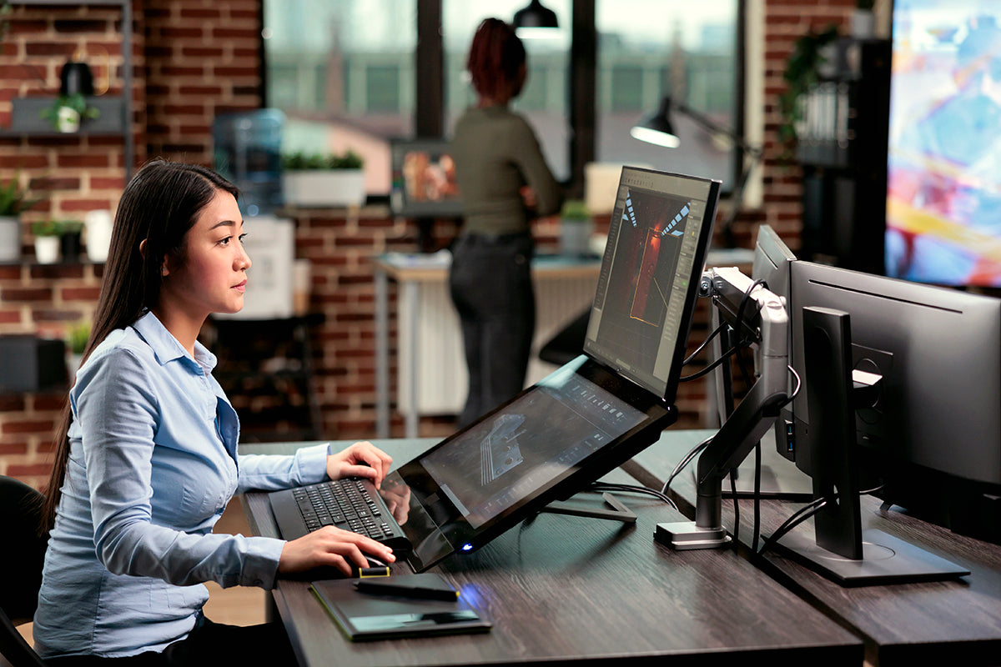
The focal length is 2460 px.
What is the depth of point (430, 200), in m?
8.29
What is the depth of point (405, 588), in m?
3.19
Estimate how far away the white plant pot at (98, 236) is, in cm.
713.4
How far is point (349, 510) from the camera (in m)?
3.53
